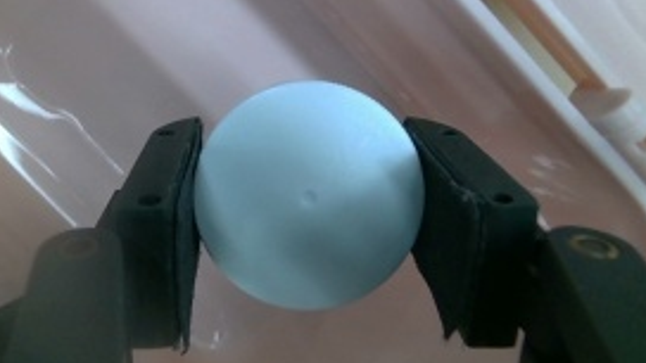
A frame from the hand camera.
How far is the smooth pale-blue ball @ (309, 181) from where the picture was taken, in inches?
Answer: 3.4 in.
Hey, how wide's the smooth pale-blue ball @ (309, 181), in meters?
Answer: 0.039 m.
